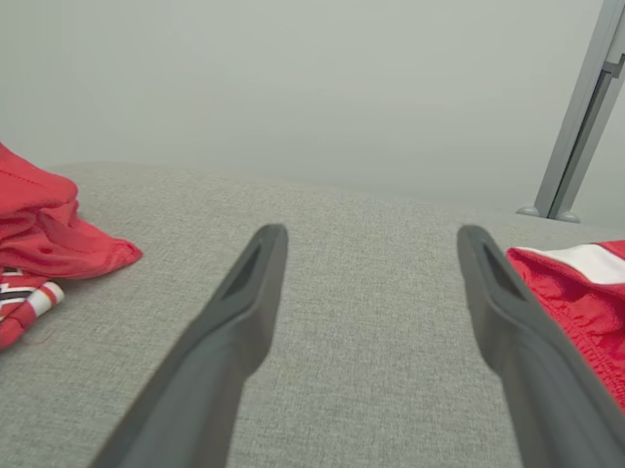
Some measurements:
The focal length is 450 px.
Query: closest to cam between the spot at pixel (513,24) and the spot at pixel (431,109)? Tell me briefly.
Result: The spot at pixel (513,24) is closer.
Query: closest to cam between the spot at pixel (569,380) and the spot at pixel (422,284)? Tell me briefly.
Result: The spot at pixel (569,380) is closer.
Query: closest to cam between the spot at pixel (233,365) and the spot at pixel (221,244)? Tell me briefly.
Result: The spot at pixel (233,365) is closer.
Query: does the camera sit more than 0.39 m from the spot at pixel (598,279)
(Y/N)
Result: N
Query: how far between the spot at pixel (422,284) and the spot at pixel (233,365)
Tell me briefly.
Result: Straight line: 0.246 m.
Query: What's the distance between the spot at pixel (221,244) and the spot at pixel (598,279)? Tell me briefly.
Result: They're about 0.257 m apart.
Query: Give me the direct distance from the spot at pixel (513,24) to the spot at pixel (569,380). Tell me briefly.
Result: approx 0.642 m
